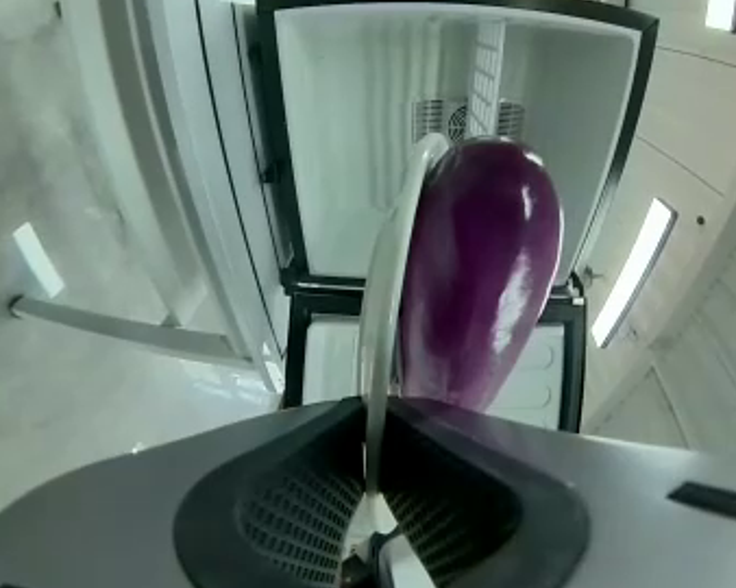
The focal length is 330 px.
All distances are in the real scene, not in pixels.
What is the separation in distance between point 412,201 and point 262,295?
41.9 cm

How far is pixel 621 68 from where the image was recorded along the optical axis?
28.3 cm

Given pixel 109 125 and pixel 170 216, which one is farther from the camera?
pixel 170 216

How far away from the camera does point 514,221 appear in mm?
93

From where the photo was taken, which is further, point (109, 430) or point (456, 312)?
point (109, 430)

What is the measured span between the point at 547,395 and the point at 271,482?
0.527 meters

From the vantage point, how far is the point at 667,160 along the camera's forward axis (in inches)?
70.99

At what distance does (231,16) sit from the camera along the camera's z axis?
27.3 centimetres

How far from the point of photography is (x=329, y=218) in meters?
0.583

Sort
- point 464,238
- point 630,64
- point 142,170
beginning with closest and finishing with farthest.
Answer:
point 464,238 → point 630,64 → point 142,170

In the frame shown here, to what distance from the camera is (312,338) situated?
0.472 meters

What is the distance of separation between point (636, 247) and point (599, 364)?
137.6cm

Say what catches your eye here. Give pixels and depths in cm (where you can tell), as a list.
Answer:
- eggplant (480, 275): 10.1 cm
- plate (379, 319)

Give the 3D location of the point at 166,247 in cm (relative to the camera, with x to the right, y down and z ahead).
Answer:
(-35.2, -7.3, 51.8)

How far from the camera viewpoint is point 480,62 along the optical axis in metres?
0.399

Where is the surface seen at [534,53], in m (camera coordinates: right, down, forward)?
(0.283, -0.390, 0.422)

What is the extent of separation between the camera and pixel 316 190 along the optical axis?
49.7 cm

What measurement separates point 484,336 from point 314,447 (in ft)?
0.218
